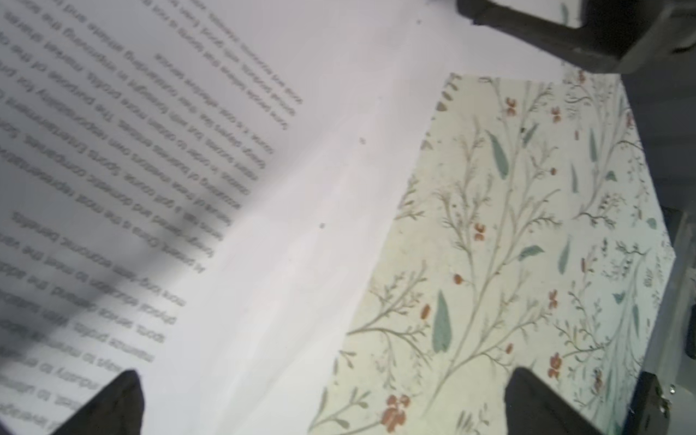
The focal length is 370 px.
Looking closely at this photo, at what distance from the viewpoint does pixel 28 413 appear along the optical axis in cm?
10.8

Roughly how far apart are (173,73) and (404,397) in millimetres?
181

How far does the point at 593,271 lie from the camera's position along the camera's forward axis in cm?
33.7

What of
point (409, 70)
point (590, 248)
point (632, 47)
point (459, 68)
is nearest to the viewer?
point (632, 47)

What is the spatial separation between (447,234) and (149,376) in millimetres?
162

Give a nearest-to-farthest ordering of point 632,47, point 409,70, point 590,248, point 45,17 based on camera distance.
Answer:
point 45,17, point 632,47, point 409,70, point 590,248

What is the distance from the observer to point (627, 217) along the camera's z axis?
378 millimetres

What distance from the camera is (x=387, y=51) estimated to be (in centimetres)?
18.8

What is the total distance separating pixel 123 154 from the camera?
118mm

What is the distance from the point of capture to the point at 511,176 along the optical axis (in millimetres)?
259

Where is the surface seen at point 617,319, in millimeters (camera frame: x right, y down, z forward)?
(245, 85, 367)

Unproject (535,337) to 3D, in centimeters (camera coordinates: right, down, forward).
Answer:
(13.2, 7.8, 28.1)

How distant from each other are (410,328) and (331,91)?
0.12 metres

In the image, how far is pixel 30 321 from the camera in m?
0.11

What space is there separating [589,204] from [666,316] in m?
0.22

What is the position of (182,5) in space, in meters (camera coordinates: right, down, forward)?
(-0.062, -0.073, 0.126)

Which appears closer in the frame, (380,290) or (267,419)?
(267,419)

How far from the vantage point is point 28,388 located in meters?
0.11

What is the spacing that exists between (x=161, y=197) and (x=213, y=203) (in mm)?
19

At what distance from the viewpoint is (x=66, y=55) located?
0.11 m

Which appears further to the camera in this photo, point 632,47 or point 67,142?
point 632,47

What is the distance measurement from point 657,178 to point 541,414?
0.54 metres

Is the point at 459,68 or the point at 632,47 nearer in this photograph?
the point at 632,47
